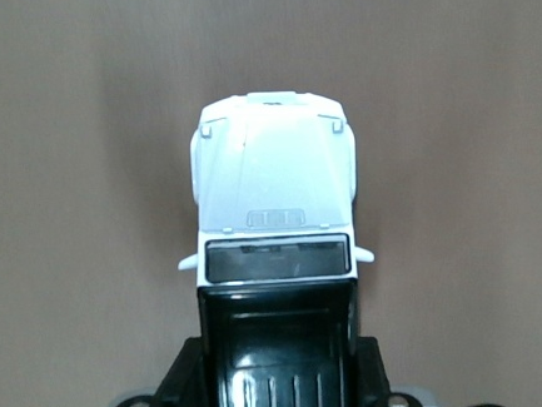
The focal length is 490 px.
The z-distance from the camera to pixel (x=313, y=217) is 14 centimeters.
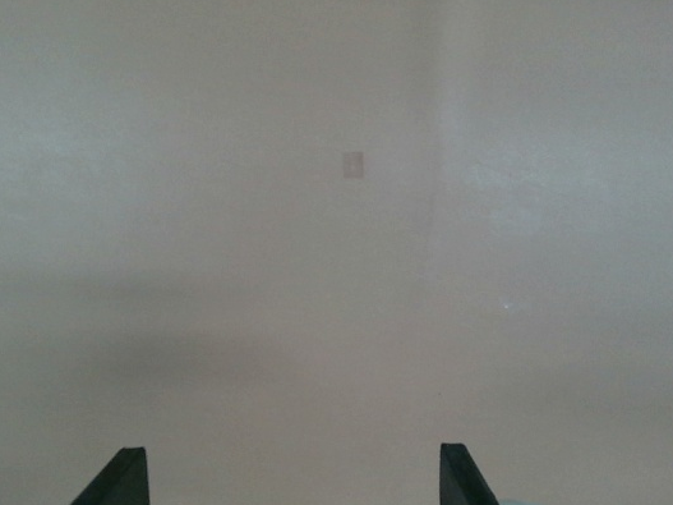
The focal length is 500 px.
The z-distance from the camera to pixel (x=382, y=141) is 57 centimeters.
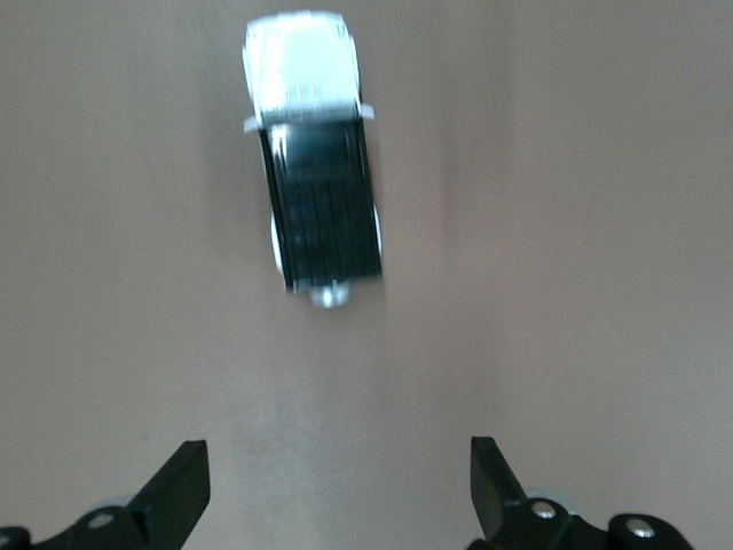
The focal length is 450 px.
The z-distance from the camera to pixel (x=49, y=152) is 21 centimeters.
